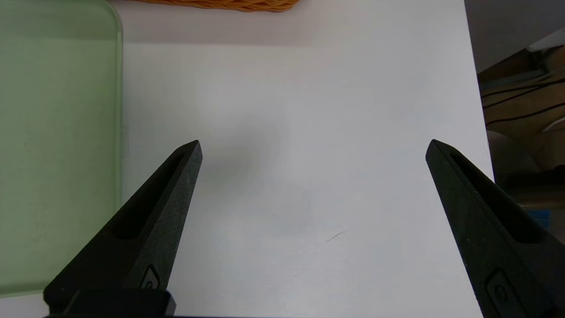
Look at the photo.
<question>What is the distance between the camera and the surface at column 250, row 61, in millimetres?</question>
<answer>314mm from the camera.</answer>
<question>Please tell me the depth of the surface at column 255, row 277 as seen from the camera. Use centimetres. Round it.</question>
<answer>Somewhere near 27cm.</answer>
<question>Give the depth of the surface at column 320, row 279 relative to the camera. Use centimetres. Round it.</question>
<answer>Close to 28cm.</answer>
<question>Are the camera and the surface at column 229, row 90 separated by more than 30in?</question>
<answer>No.</answer>
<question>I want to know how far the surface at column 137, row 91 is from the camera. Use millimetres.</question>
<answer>That's 288mm.</answer>
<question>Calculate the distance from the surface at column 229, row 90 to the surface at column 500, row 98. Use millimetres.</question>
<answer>Close to 647mm.</answer>
